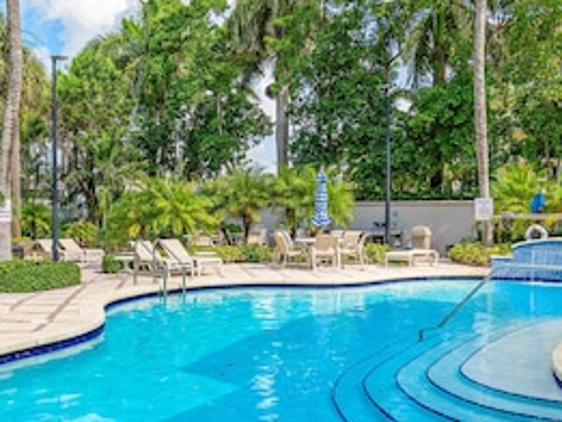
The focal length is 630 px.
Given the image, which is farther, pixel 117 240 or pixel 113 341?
pixel 117 240

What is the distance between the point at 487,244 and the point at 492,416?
41.2 ft

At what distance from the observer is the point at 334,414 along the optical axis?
19.8 feet

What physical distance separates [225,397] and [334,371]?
5.21 ft

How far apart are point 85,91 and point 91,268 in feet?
44.1

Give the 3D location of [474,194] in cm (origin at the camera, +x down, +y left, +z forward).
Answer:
(-56, -668, 2331)

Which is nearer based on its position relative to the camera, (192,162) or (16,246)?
(16,246)

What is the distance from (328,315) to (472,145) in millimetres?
13787

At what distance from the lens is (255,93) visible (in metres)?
29.9

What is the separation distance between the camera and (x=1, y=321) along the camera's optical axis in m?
8.50

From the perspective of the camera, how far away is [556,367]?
635 centimetres

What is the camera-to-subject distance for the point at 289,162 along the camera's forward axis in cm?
2700

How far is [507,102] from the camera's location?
942 inches

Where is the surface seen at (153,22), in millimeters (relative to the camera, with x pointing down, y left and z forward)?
(-9095, 6264, 30169)

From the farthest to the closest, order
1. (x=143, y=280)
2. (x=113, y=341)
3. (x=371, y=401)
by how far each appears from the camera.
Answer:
(x=143, y=280)
(x=113, y=341)
(x=371, y=401)

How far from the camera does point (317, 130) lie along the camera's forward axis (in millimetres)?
25961

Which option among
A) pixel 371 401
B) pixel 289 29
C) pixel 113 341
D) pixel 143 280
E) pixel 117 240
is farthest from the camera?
pixel 289 29

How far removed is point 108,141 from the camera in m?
27.1

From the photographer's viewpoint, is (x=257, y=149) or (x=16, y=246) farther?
(x=257, y=149)

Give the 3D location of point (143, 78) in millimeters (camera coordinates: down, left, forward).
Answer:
(-6366, 6751, 29954)

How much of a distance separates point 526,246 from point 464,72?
901cm

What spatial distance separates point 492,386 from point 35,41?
21.7 meters

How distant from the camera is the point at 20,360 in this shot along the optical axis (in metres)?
7.14
